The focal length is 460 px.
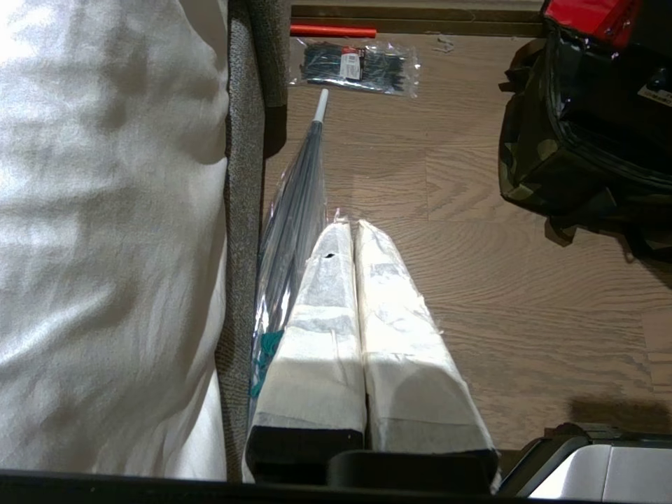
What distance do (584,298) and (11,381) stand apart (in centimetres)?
75.2

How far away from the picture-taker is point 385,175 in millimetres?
763

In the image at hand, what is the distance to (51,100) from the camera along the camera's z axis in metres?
0.152

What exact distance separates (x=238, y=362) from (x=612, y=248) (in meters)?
0.621

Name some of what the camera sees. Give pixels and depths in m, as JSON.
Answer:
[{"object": "bag", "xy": [533, 167], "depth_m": 0.680}]

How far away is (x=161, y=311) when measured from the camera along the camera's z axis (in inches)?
8.47

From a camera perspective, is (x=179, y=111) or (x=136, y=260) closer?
(x=136, y=260)

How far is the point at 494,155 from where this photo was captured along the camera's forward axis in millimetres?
779

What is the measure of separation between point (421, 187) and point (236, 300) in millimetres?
433

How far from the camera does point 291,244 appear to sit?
0.687 m

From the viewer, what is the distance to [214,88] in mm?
317

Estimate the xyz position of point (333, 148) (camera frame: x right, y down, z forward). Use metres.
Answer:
(-0.005, -0.176, 0.775)

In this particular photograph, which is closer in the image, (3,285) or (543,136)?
(3,285)

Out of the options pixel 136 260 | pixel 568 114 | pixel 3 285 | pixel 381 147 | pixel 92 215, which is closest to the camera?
pixel 3 285

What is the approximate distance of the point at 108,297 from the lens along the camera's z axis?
175 mm

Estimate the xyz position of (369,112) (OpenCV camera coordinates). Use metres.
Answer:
(0.059, -0.244, 0.798)

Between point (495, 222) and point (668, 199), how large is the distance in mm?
223

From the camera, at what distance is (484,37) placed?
0.847 metres
